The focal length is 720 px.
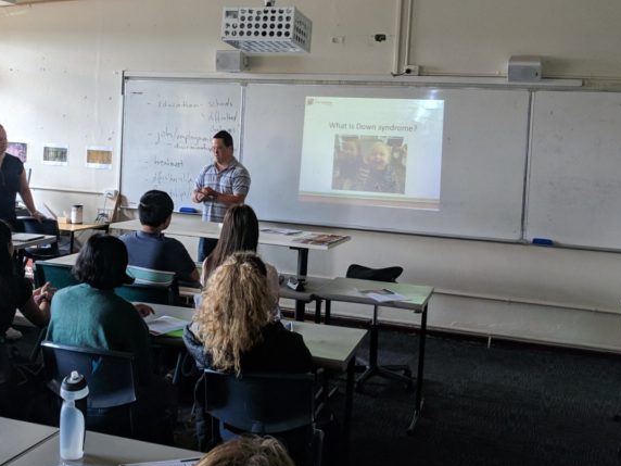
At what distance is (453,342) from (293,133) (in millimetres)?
2177

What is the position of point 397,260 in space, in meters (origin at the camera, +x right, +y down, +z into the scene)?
(0.72, 0.22, 6.17)

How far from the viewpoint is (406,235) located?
6.10 meters

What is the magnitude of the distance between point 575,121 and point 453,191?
3.43 ft

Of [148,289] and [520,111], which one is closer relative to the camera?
[148,289]

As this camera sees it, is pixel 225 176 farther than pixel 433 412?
Yes

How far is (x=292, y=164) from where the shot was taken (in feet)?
20.7

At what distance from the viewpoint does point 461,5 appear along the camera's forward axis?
5784 millimetres

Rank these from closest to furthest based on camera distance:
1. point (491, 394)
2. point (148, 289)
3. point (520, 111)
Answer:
point (148, 289)
point (491, 394)
point (520, 111)

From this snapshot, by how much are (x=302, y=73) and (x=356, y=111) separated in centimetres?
59

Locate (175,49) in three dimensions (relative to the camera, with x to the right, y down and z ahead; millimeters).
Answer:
(-1275, -1734, 6574)

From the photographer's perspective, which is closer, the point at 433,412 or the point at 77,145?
the point at 433,412

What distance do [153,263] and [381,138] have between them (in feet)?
9.08

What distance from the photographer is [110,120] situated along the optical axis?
6.88m

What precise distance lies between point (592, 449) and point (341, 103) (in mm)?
3264

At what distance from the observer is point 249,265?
2.61 m

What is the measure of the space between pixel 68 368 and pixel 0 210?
349 cm

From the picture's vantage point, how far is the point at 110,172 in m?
6.94

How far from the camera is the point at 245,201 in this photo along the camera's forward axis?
6.38 metres

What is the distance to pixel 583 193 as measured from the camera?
18.6ft

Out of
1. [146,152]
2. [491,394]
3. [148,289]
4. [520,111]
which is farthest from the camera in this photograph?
[146,152]

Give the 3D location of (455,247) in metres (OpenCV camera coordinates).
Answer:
(1.16, 0.10, 6.01)

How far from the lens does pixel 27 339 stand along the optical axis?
17.2 ft
